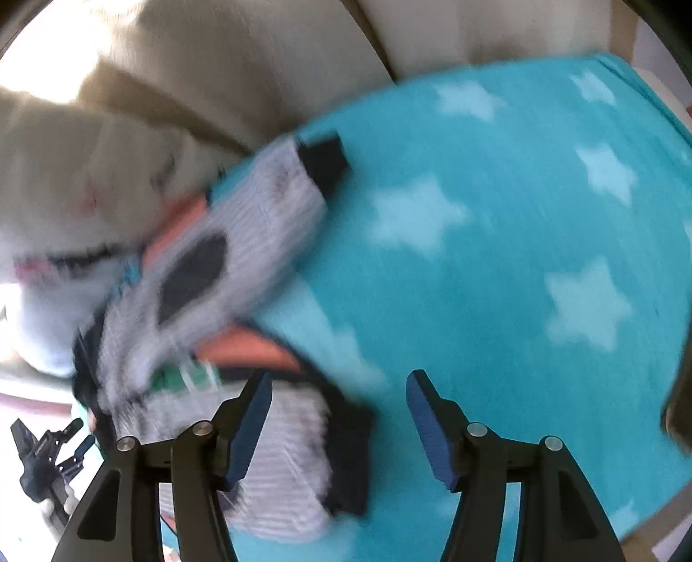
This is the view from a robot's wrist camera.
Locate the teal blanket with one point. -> x=499, y=260
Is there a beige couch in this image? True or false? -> True
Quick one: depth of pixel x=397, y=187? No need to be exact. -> 17 cm
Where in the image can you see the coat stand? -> Not in the image
